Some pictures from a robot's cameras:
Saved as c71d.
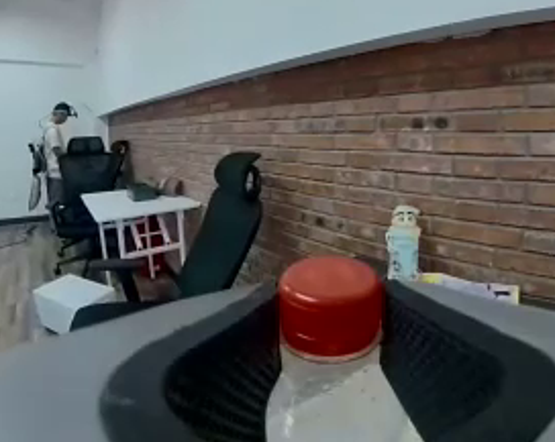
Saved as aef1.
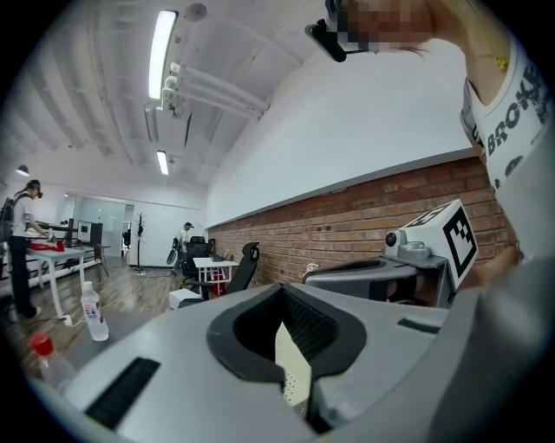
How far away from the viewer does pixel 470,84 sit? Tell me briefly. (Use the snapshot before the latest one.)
0.636 m.
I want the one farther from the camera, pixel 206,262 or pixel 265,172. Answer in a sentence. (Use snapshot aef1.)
Pixel 206,262, it's more distant.
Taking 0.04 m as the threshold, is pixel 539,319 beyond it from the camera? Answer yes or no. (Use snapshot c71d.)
yes
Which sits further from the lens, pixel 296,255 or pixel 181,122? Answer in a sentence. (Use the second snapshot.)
Pixel 181,122 is the farther one.
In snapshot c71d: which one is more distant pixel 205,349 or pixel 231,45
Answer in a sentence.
The farther one is pixel 231,45.
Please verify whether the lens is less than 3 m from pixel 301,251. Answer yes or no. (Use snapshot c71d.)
yes
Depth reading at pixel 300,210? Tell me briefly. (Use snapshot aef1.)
Roughly 1.036 m from the viewpoint.
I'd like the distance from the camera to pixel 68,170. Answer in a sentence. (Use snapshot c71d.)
It's about 2.623 m away.
